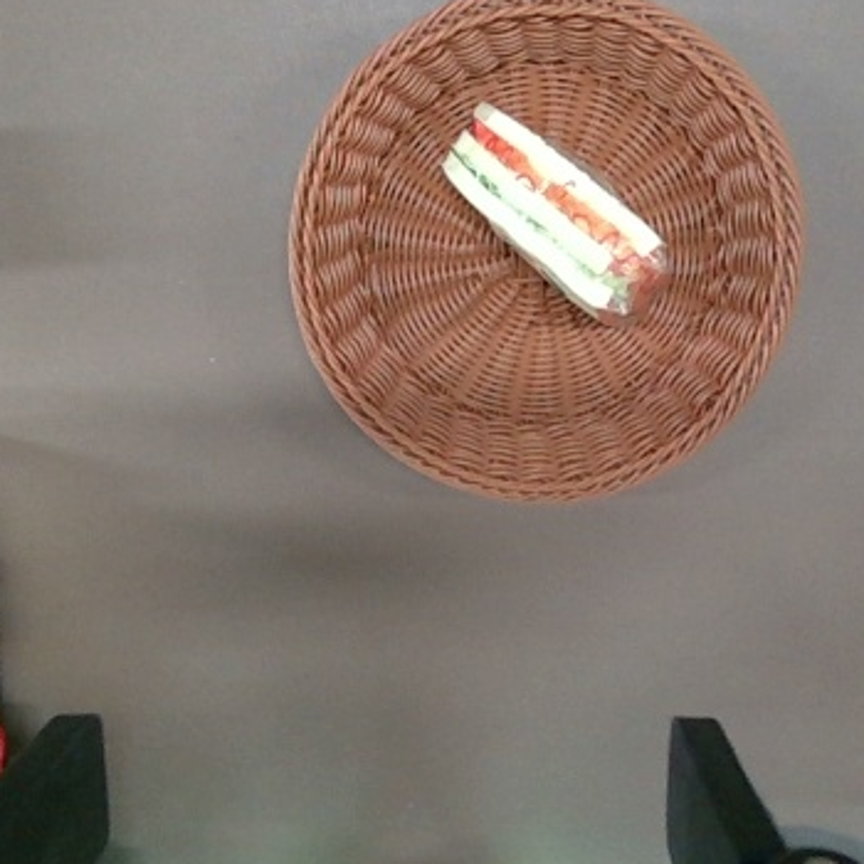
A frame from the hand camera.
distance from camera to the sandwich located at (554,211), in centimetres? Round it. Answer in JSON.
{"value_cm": 50}
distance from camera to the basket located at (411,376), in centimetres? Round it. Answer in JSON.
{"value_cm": 61}
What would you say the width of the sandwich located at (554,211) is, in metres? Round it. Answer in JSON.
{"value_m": 0.05}
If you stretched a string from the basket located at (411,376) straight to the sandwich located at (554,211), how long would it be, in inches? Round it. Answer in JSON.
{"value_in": 6}
